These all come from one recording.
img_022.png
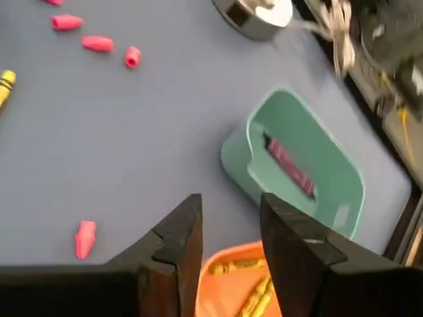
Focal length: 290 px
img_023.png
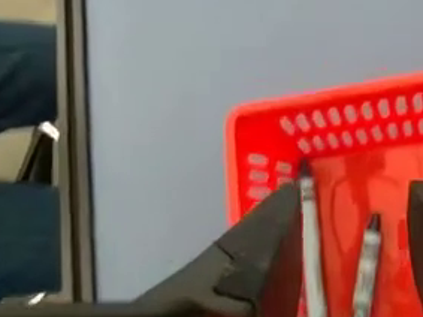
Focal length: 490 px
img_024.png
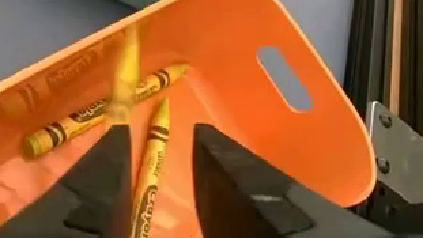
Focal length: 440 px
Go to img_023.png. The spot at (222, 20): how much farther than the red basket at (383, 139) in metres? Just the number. 0.066
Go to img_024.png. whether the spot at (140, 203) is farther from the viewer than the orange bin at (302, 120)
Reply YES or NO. NO
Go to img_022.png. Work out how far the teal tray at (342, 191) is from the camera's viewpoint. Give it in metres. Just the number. 0.332
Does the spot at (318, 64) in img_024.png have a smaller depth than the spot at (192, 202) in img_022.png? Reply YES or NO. NO
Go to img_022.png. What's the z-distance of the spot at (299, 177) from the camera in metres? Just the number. 0.345
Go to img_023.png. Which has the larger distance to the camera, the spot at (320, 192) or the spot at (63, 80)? spot at (63, 80)
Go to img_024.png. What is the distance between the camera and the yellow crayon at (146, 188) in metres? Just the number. 0.183
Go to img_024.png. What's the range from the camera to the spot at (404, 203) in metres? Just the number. 0.228
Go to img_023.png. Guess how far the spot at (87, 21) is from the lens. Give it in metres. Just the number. 0.324
